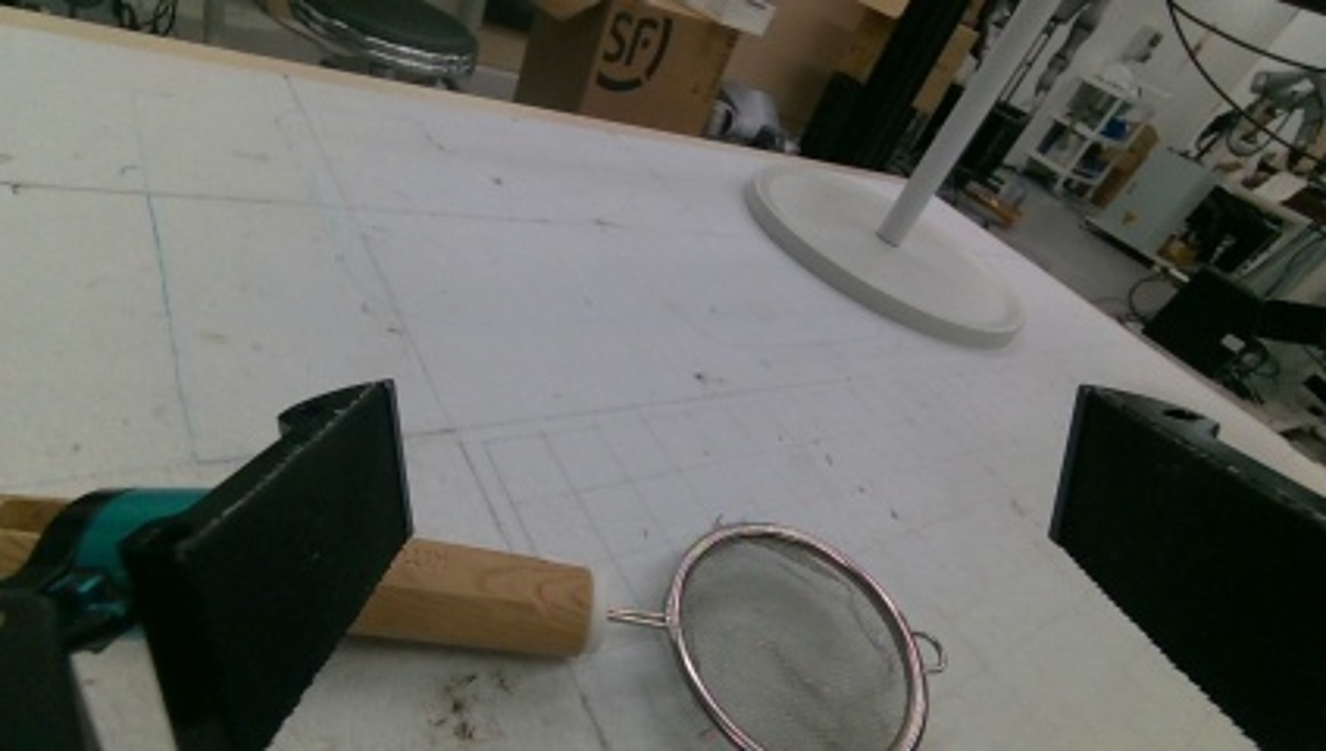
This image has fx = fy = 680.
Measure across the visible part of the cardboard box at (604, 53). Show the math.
Physical span ~ 55.6 cm
Edges: (529, 39), (720, 75)
Span in the image = sqrt((720 - 529)**2 + (75 - 39)**2) = 194 px
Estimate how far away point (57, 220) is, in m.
0.205
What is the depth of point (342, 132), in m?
0.318
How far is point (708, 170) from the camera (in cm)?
48.2
